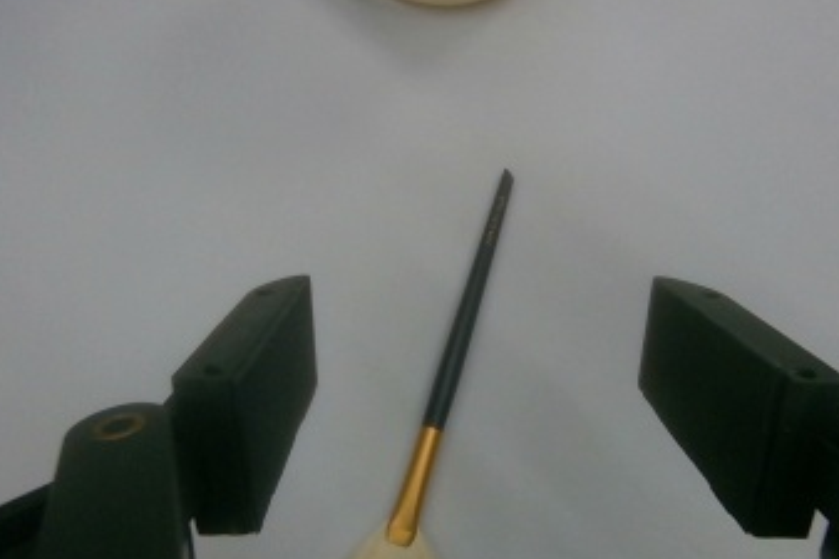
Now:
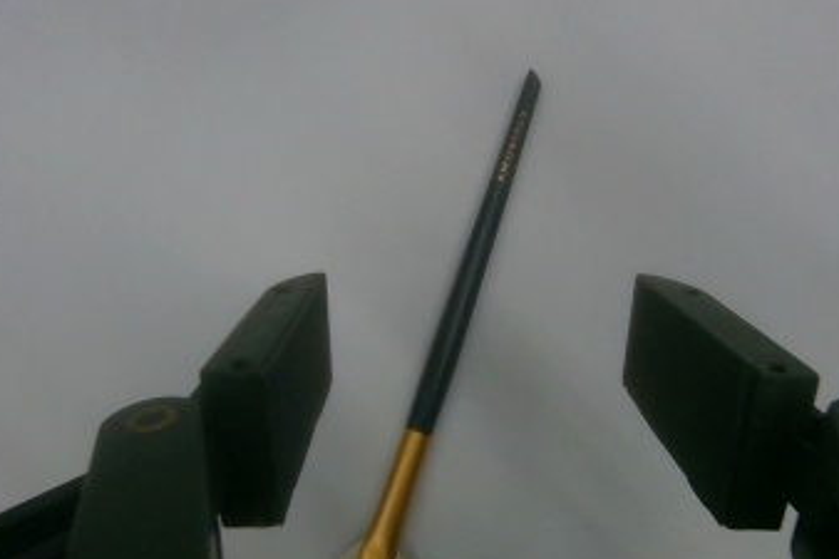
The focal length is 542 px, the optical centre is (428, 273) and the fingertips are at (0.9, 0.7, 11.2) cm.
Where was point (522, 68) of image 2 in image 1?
[499, 167]
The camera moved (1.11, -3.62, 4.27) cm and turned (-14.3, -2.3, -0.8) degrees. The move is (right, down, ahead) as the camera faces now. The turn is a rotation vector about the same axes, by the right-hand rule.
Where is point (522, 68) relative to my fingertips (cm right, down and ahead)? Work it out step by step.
Same point in image 1: (499, 167)
Lens distortion: small
With the camera's turn undone = (499, 167) rotated by (14.3, 2.3, 0.8) degrees = (531, 16)
Parallax in y = 16 - 68 = -52 px
Pixels from centre = 16 - 273 = -257 px
Depth = (focal length * move down - pixels from centre * move ahead) / parallax = (542 * (-3.62) - (-257) * 4.27) / (-52) = (-1962.04 - (-1097.39)) / (-52) = -864.65 / (-52) = 16.6 cm
Right of the camera = (x - centre x) * depth / focal length = (522 - 428) * 16.6 / 542 = 2.9 cm
Down from the camera = (y - centre y) * depth / focal length = (68 - 273) * 16.6 / 542 = -6.3 cm
From the fingertips = (right, down, depth) - fingertips = (2.9, -6.3, 16.6) - (0.9, 0.7, 11.2) = (2.0, -7.0, 5.4) cm
Is that point where the fingertips would close? no
